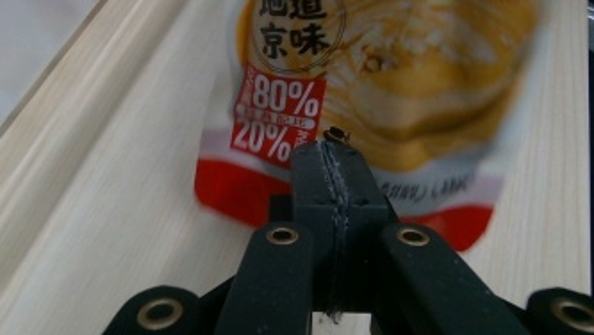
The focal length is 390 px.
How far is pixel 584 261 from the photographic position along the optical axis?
153 millimetres

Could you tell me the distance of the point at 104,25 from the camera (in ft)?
0.51

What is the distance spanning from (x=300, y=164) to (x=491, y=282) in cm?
9.8

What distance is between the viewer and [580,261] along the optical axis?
153 mm

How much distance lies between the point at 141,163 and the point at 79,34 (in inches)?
2.44

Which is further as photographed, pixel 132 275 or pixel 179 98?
pixel 179 98

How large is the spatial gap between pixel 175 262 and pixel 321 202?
0.241 ft

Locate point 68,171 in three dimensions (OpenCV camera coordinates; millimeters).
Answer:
(-80, 1, 133)

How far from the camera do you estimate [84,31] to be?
0.15 meters

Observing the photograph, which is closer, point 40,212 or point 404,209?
point 404,209

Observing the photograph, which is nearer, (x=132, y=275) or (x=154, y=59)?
(x=132, y=275)

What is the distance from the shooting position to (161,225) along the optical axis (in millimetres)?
132

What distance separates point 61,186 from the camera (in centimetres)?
13.1

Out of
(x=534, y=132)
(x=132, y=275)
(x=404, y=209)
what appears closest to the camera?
(x=404, y=209)

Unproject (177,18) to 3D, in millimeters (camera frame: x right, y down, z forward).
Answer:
(-51, -64, 162)

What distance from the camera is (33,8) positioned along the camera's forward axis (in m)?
0.12

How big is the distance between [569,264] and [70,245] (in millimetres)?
181

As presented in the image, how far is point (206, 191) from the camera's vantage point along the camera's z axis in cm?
13.3

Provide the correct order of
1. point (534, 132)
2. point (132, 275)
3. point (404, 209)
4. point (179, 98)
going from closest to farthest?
point (404, 209) < point (132, 275) < point (179, 98) < point (534, 132)

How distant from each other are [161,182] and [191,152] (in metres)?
0.01

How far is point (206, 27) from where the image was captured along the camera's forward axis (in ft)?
0.53

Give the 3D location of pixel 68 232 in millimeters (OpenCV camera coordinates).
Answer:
(-75, 21, 126)

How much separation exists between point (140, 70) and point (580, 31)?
0.22 meters
